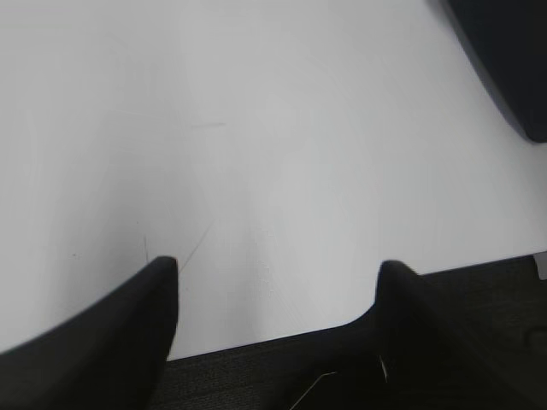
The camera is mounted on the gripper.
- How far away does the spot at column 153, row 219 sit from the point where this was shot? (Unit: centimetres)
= 34.0
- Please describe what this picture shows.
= The picture shows a pale, smooth surface with a few faint scratch-like marks, a dark object at the upper right, and two blurred dark gripper fingers reaching in from the bottom, where a dark area lies beyond the edge of the surface.
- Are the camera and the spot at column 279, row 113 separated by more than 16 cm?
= Yes
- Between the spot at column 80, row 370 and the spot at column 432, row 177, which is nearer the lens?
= spot at column 80, row 370
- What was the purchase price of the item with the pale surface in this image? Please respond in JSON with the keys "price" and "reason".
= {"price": null, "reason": "The purchase price cannot be determined from the photo."}
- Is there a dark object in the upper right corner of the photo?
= Yes, a dark object is visible in the upper right corner.
